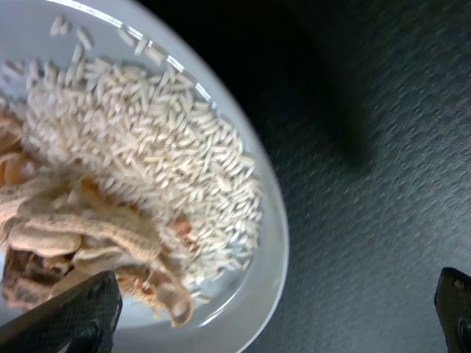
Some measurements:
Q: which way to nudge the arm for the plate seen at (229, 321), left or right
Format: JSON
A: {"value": "left"}
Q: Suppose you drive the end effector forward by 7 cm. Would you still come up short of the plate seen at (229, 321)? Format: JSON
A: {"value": false}
